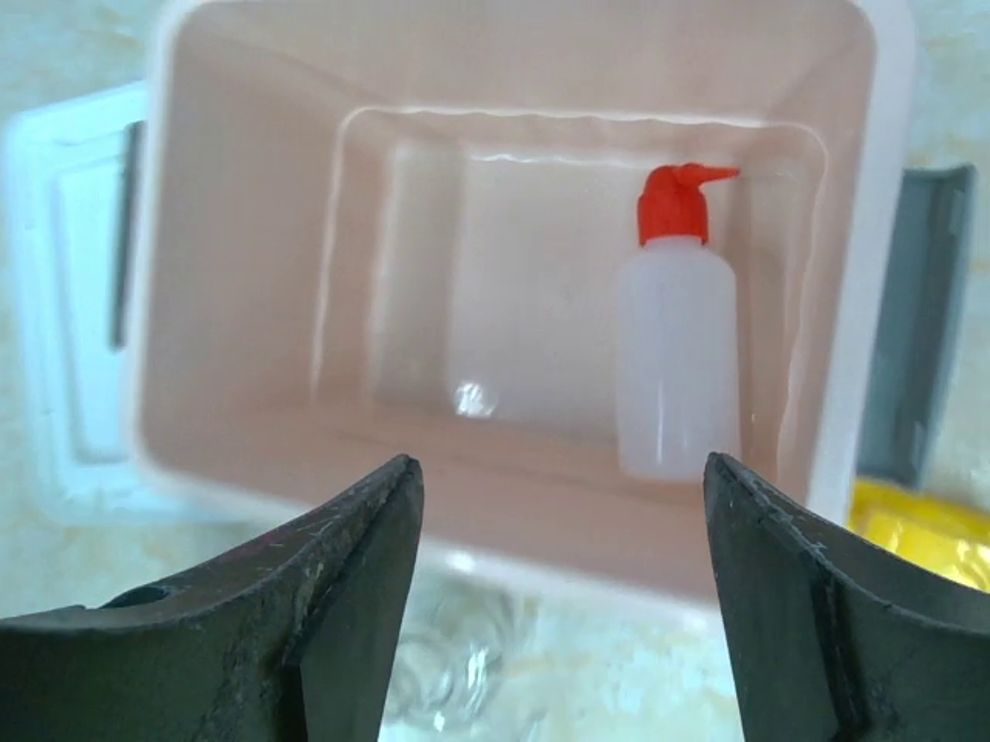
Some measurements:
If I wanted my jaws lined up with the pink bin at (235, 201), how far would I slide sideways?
left 15.6 centimetres
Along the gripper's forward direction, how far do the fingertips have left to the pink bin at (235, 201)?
18.0 centimetres
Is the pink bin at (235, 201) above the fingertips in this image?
yes
